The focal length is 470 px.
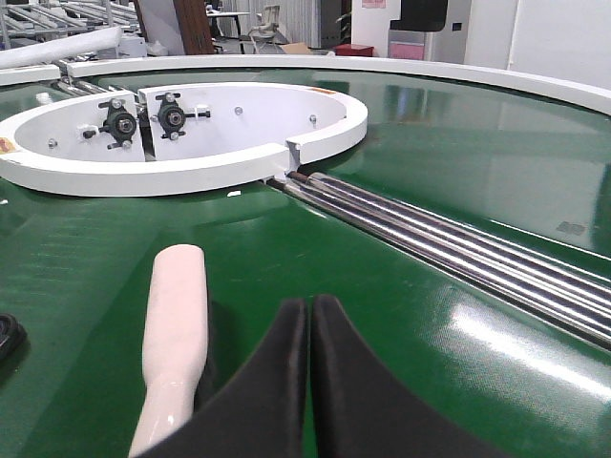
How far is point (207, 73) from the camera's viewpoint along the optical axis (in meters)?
1.525

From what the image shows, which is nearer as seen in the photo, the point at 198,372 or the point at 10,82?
the point at 198,372

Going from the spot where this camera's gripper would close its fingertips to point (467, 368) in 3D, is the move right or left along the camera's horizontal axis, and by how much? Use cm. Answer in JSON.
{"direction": "right", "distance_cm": 10.9}

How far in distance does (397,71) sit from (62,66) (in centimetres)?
100.9

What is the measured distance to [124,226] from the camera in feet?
1.741

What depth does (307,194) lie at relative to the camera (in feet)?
1.987

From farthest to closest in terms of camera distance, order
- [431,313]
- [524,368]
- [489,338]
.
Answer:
[431,313] > [489,338] > [524,368]

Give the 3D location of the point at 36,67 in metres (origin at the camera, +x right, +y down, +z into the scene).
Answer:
(-0.779, -0.419, 1.360)

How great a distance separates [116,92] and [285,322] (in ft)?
3.427

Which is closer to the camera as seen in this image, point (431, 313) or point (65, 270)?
point (431, 313)

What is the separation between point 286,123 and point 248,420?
1046mm

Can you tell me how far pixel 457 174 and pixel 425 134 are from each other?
0.696 ft

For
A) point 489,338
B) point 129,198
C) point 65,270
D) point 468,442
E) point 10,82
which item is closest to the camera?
point 468,442

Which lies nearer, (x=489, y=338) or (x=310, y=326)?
(x=310, y=326)

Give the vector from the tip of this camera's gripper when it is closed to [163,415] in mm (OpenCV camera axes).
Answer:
(-66, 62, 96)

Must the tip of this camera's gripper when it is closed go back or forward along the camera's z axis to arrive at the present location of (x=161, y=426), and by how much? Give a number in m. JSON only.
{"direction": "forward", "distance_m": 0.090}

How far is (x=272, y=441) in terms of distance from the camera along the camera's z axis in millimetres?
61

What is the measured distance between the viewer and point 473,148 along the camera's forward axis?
0.782 metres

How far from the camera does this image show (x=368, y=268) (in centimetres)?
44.4

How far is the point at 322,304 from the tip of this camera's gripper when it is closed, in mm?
7

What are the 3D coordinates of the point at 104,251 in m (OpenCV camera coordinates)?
(-0.208, 0.039, 0.483)

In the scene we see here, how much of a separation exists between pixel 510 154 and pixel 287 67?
105.0 cm

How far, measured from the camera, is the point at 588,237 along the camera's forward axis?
1.623 feet

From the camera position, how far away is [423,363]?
13.06 inches

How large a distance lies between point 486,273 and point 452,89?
0.929 m

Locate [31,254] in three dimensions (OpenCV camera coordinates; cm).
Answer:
(-27.9, 4.2, 47.9)

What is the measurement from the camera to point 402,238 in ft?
1.632
